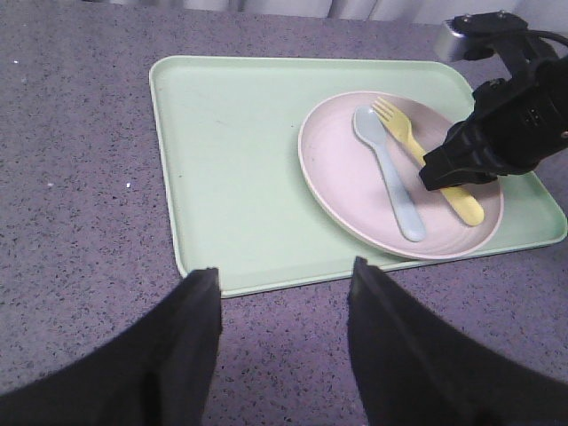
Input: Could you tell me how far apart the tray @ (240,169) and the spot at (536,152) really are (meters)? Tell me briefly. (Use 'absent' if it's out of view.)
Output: roughly 0.232 m
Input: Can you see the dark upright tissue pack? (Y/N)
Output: N
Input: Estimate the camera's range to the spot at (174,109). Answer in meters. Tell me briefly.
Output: About 0.417 m from the camera.
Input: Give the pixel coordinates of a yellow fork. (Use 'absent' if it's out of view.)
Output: (404,137)
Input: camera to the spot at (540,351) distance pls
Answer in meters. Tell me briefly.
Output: The spot at (540,351) sits about 0.350 m away.
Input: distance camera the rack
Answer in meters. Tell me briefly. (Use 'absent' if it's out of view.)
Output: absent
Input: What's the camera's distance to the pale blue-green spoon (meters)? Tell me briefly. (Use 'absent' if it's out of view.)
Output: About 0.412 m.
